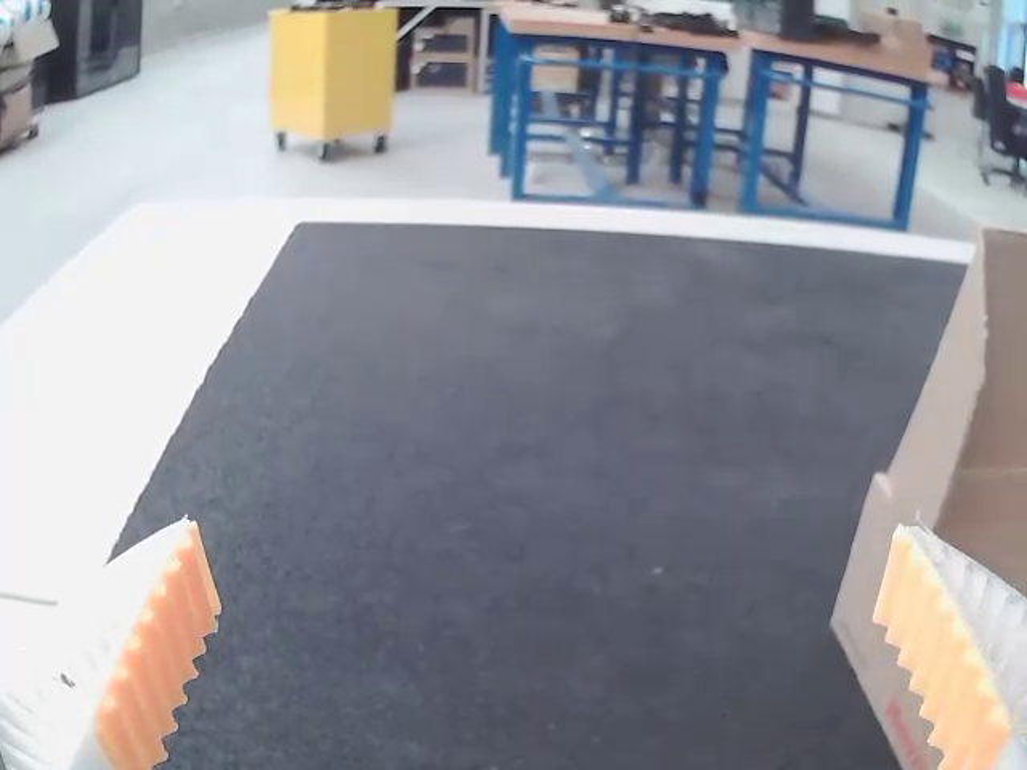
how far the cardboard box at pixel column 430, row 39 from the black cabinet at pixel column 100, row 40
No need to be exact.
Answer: 291 centimetres
